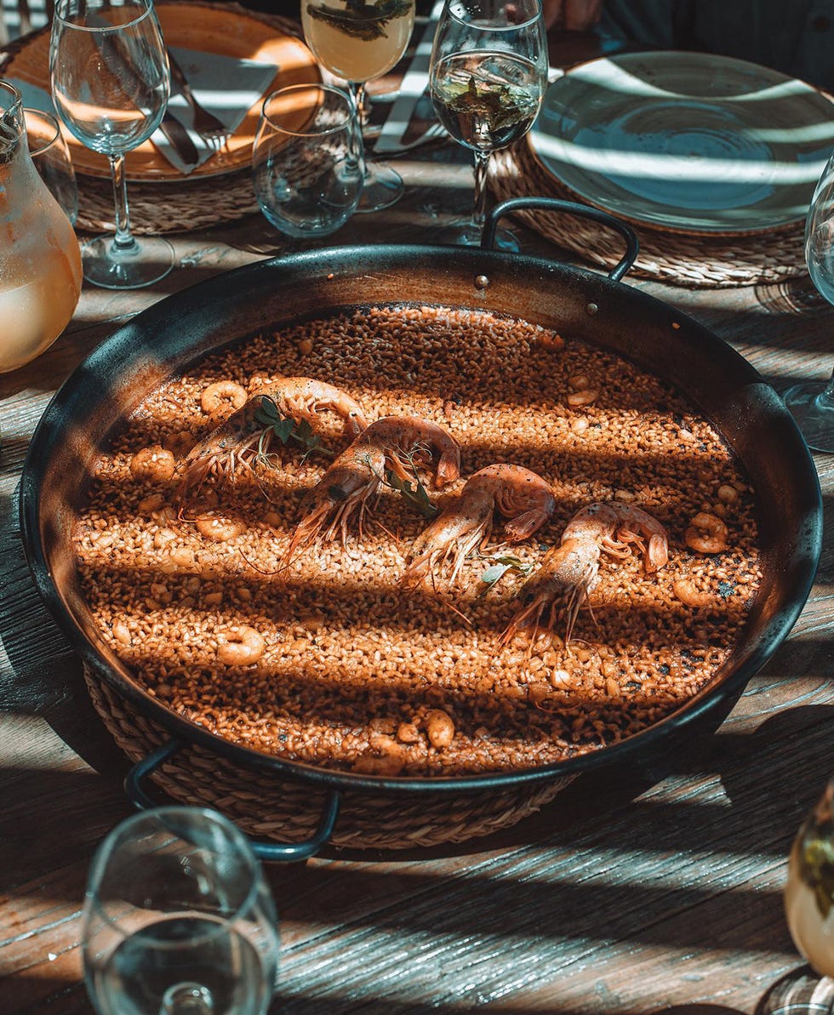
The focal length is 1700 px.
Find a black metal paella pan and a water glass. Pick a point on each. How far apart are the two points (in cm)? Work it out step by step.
Black metal paella pan: pixel (466, 290), depth ≈ 110.8 cm
Water glass: pixel (309, 159), depth ≈ 111.9 cm
Difference in the image plane ≈ 13.5 cm
Depth difference = 111.9 - 110.8 = 1.1 cm
Distance = sqrt(difference in the image plane^2 + depth difference^2) = sqrt(13.5^2 + 1.1^2) = 13.5 cm
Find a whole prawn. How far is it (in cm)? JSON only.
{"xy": [258, 436], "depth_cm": 101.6}
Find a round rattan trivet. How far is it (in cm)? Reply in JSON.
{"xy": [304, 802], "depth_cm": 87.2}
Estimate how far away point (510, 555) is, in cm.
97.3
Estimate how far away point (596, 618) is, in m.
0.95
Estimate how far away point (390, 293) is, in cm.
111.2
